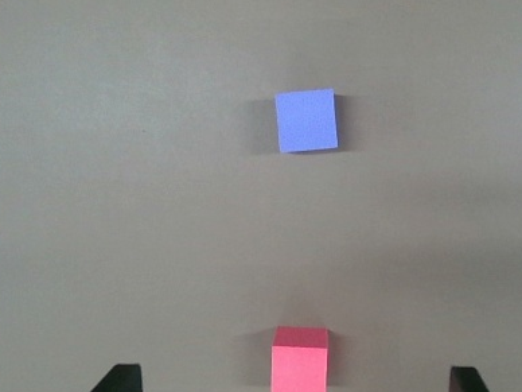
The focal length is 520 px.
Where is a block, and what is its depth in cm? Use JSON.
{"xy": [299, 352], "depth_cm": 56.7}
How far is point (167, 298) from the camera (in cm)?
61.8
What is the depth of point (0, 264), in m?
0.611
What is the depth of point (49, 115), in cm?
59.0
